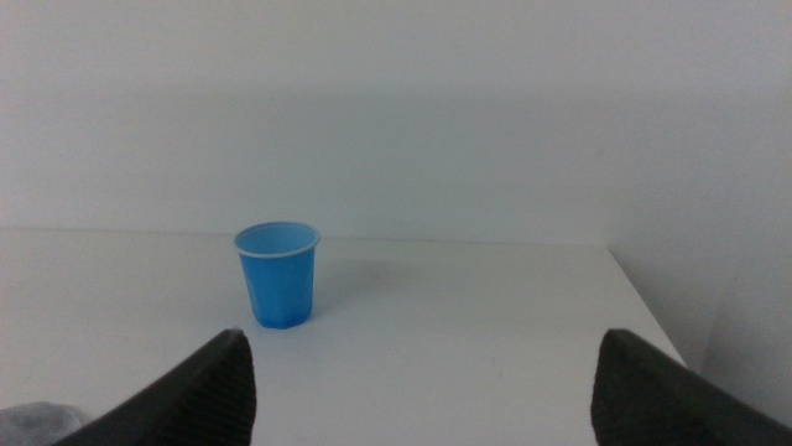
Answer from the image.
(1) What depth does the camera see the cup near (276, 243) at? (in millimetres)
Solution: ~509 mm
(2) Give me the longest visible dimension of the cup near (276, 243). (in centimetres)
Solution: ~9.4 cm
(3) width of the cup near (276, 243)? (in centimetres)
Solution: ~5.7 cm
